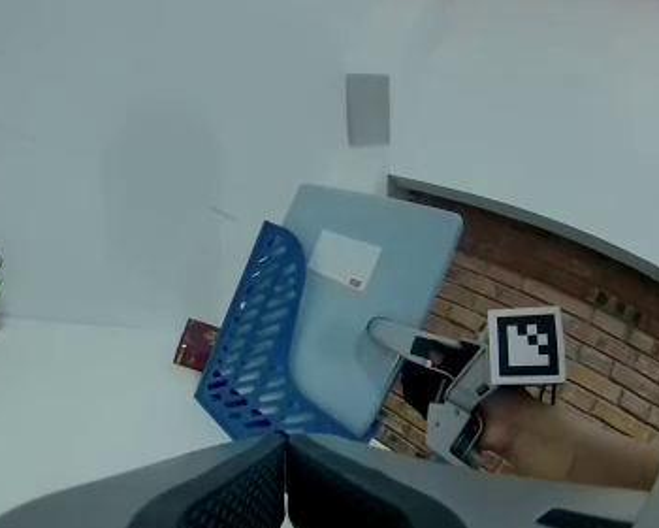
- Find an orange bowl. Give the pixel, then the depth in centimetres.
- I can't answer that: there isn't an orange bowl in the photo.
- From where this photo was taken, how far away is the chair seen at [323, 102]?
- I can't find the chair in this picture.
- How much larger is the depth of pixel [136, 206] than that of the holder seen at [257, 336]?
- About 8.1 cm.
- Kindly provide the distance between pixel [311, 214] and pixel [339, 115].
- Somewhere around 62.1 cm.
